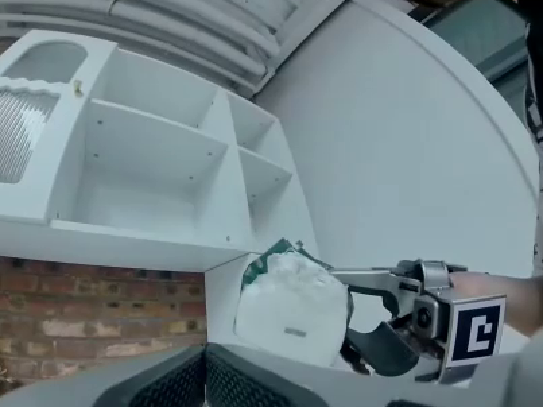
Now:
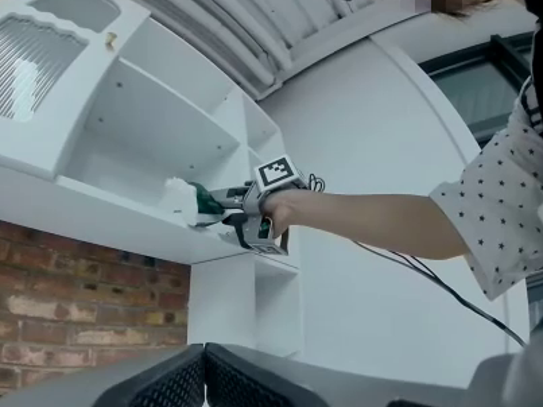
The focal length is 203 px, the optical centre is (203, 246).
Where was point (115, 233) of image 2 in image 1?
[119, 256]
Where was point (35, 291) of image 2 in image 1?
[65, 314]
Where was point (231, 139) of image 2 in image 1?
[218, 144]
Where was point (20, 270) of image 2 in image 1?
[50, 297]
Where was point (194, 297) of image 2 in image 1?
[210, 303]
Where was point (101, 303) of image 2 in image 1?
[125, 319]
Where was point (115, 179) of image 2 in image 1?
[120, 205]
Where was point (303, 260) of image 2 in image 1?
[329, 248]
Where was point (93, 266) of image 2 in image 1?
[113, 286]
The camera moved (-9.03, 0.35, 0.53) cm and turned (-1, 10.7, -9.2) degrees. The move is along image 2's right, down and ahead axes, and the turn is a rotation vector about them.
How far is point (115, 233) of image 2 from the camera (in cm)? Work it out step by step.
In image 1: (119, 256)
Lens distortion: small
With the camera's turn undone = (119, 256) rotated by (1, -10.7, 9.2) degrees = (70, 235)
Shift in x = 70 − 115 = -45 px
Pixels from centre = 70 − 203 = -133 px
Depth = (focal length × move right − pixels from centre × move ahead) ÷ shift = (203 × (-9.03) − (-133) × 0.53) ÷ (-45) = (-1833.09 − (-70.49)) ÷ (-45) = -1762.6 ÷ (-45) = 39.2 cm
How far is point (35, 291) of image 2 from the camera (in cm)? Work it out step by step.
In image 1: (65, 314)
Lens distortion: too large to triangulate
Depth by eye ≈ 40.1 cm
